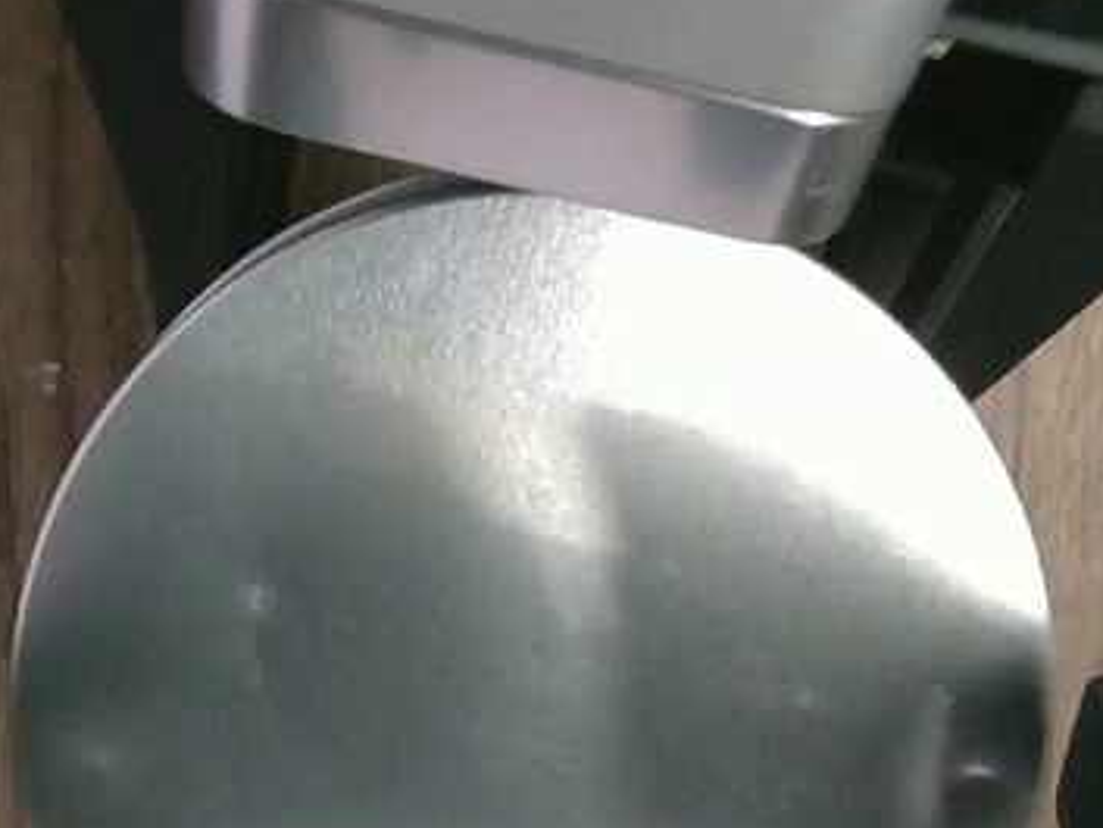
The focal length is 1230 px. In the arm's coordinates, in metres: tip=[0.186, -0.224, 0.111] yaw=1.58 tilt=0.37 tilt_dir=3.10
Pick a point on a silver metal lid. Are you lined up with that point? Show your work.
Silver metal lid: pixel (532, 638)
Spot straight below the gripper: (501, 763)
Offset right in the picture ≈ 0.003 m
Offset up in the picture ≈ 0.010 m
Picture right, in the arm's axes = (cos(yaw), sin(yaw)) = (cos(1.58), sin(1.58)) = (-0.009, 1.000)
Picture up, in the arm's axes = (-sin(yaw), cos(yaw)) = (-1.000, -0.009)
Move = offset right × picture right + offset up × picture up = 0.003 × (-0.009, 1.000) + 0.010 × (-1.000, -0.009) = (-0.010, 0.003) m
Goal = tip + move = (0.186, -0.224) + (-0.010, 0.003) = (0.176, -0.221) m
Length of the move = √((-0.010)² + 0.003²) = 0.010 m
Lined up (within 0.02 m)? 0.010 < 0.02, so yes
